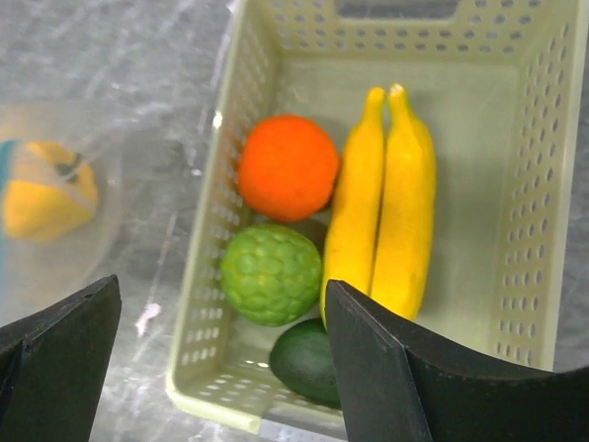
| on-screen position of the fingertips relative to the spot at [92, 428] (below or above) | above |
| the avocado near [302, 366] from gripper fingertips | 6.0 inches |
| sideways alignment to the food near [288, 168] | right by 1.5 inches |
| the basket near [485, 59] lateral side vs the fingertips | right |
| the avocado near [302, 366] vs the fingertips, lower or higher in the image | lower |
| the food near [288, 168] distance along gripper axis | 5.3 inches |
